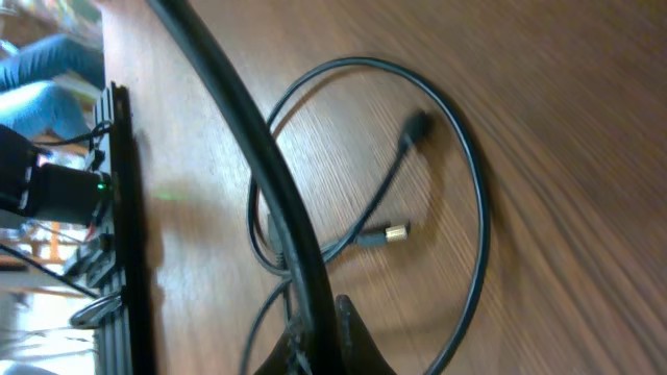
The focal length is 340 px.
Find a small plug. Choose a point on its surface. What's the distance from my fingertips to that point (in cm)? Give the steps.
Where the fingertips would meet: pixel (329, 311), depth ≈ 9.5 cm
Small plug: pixel (418, 126), depth ≈ 20.3 cm
Ahead = object depth - fingertip depth = 20.3 - 9.5 = 10.8 cm
Right of the fingertips ≈ 5.3 cm
Down from the fingertips ≈ -7.1 cm
Straight-line distance = sqrt(ahead^2 + right^2 + down^2) = sqrt(10.8^2 + 5.3^2 + (-7.1)^2) = 14.0 cm
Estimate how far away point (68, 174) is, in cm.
36.0
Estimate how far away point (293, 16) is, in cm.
30.6
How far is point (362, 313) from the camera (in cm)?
20.2
